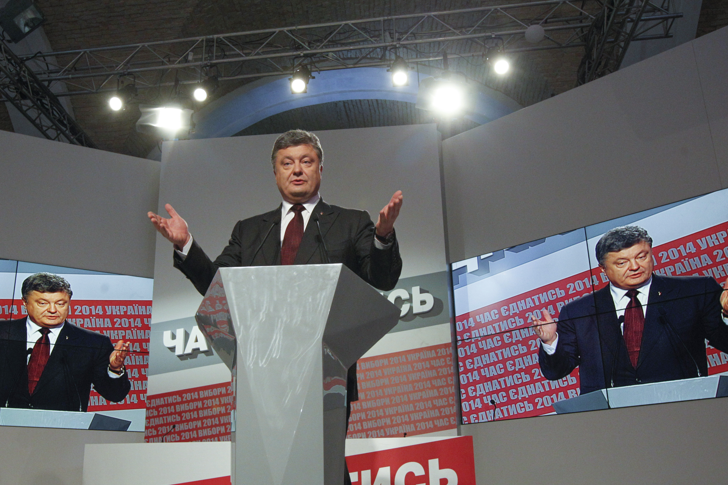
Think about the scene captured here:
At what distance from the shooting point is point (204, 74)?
6.37 metres

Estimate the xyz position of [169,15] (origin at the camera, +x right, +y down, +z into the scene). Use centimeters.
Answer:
(-208, -242, 686)

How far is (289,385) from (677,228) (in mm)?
3609

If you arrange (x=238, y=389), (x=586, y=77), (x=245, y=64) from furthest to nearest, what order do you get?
(x=245, y=64)
(x=586, y=77)
(x=238, y=389)

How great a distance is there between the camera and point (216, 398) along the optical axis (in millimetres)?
4670

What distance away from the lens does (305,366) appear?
1.17 meters

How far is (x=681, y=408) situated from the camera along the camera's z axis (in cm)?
382

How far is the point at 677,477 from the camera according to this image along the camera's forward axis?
12.3 feet

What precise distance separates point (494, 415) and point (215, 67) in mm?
4411

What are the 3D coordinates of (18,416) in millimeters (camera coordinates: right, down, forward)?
(-2379, 1196, 4330)

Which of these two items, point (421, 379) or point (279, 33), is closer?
point (421, 379)

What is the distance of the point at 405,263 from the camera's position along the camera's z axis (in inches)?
192

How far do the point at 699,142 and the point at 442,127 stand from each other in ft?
14.5

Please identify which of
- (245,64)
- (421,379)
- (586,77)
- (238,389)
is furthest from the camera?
(245,64)

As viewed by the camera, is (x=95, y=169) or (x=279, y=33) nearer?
(x=95, y=169)

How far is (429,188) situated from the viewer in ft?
16.6

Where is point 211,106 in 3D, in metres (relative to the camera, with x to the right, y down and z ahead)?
(-1.90, -1.70, 8.00)

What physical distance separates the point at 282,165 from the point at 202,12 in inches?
227

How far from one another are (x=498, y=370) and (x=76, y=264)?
129 inches

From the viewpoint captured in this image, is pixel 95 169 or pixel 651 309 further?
pixel 95 169

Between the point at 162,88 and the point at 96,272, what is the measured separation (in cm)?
286

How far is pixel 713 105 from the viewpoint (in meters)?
4.17

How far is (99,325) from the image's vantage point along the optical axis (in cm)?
486
